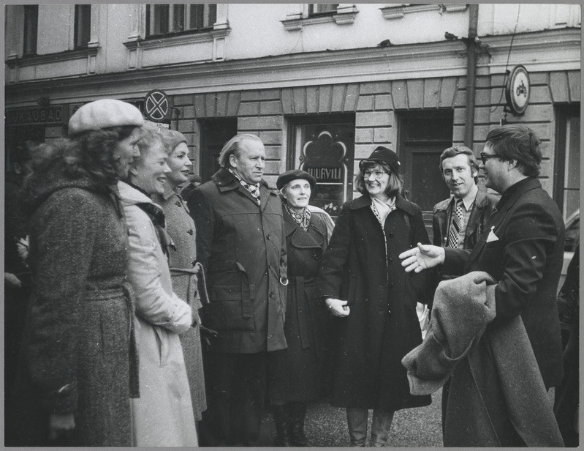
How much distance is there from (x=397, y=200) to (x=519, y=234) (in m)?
1.27

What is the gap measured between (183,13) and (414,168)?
14.9 ft

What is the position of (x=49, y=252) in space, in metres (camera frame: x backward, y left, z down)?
(-2.00, 0.77, 0.08)

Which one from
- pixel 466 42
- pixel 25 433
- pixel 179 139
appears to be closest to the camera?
pixel 25 433

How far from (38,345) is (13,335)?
117cm

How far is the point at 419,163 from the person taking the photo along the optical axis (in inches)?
316

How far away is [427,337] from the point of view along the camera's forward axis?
8.89ft

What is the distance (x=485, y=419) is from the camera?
270 centimetres

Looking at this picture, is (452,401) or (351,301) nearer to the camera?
(452,401)

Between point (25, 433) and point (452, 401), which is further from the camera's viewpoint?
point (452, 401)

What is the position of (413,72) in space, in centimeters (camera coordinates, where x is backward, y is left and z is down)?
(-741, -143, -180)

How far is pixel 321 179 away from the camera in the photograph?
8766mm

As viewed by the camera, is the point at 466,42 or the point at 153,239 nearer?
the point at 153,239

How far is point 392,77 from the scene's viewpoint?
24.3 ft

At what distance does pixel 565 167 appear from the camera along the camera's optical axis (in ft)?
19.5

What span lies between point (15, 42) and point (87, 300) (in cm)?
186

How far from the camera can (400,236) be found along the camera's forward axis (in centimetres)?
379

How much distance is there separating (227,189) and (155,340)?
1363 millimetres

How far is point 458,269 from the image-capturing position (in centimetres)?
310

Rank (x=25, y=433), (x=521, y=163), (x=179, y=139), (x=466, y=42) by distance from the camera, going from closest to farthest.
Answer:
(x=25, y=433) → (x=521, y=163) → (x=179, y=139) → (x=466, y=42)

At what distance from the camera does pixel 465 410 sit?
2.77 meters

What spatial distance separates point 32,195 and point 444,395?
2.38 metres

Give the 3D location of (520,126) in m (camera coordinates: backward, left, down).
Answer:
(-2.89, -1.05, -0.46)
